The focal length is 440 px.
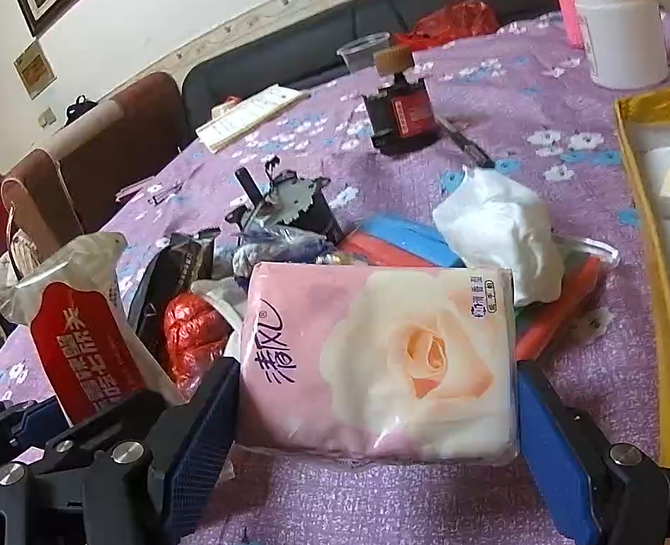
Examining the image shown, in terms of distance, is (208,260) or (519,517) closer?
(519,517)

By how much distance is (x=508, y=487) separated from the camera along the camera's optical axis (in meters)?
0.138

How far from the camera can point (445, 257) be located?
0.746ft

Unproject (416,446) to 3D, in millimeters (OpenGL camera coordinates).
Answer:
(19, -43, -101)

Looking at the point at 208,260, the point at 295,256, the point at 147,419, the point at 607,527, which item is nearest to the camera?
the point at 607,527

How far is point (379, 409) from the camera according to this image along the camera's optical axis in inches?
4.16

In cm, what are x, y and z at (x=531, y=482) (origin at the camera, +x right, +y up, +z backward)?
(6.9, -7.7, -13.5)

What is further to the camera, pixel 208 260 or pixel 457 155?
pixel 457 155

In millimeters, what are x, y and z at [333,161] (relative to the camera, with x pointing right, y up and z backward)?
(-2, 107, -417)

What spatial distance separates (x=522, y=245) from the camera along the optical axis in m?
0.149

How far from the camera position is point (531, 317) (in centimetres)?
17.2

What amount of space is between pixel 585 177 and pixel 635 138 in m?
0.048

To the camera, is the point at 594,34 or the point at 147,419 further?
the point at 594,34

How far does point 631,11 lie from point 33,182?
61.63 inches

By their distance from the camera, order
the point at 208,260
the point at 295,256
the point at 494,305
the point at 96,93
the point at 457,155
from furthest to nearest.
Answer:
the point at 96,93 > the point at 457,155 > the point at 208,260 > the point at 295,256 > the point at 494,305

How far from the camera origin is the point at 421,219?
29.7cm

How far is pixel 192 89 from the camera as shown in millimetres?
1708

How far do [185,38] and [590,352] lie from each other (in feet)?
6.894

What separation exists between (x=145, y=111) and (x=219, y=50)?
43.6 centimetres

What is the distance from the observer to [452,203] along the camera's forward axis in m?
0.226

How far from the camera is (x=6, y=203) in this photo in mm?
1233

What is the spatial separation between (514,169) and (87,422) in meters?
0.299

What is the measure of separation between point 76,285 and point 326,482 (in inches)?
5.07
